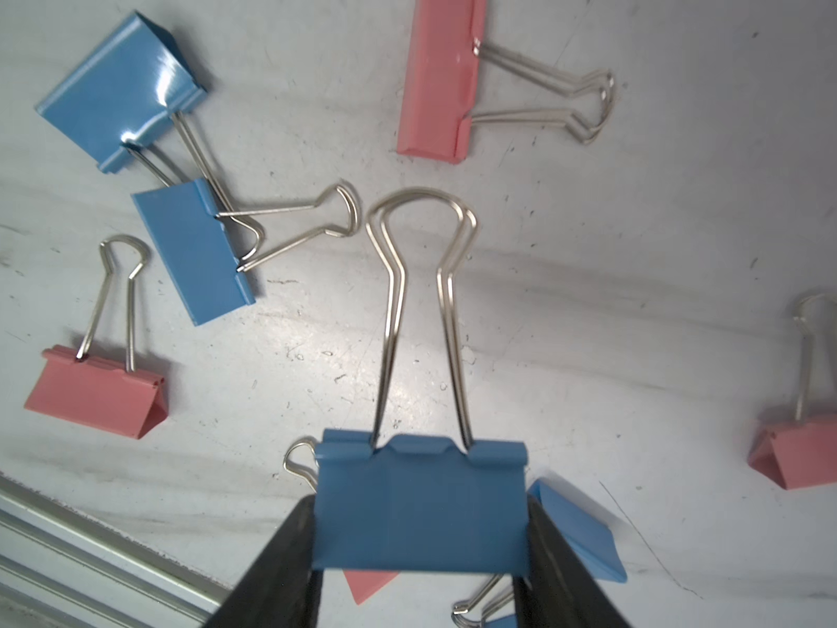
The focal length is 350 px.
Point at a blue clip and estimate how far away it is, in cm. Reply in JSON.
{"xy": [133, 83], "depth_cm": 12.6}
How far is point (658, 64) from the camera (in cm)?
13.2
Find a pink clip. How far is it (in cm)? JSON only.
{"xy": [91, 391], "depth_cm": 15.2}
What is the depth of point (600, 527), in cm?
17.8
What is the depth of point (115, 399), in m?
0.153
